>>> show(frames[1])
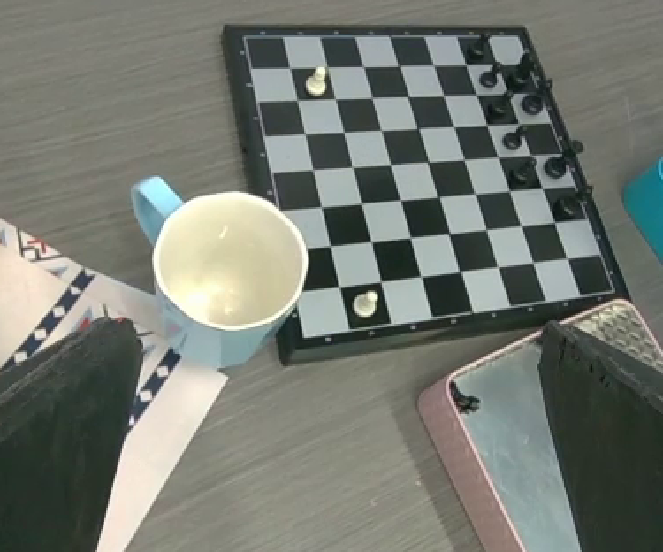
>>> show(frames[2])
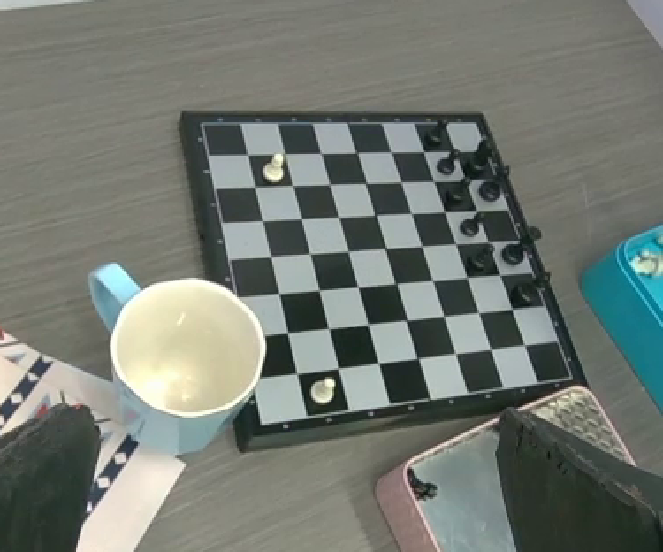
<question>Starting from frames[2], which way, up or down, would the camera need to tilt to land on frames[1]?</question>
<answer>down</answer>
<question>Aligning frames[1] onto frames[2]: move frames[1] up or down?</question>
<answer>down</answer>
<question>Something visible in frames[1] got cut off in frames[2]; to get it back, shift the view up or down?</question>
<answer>down</answer>
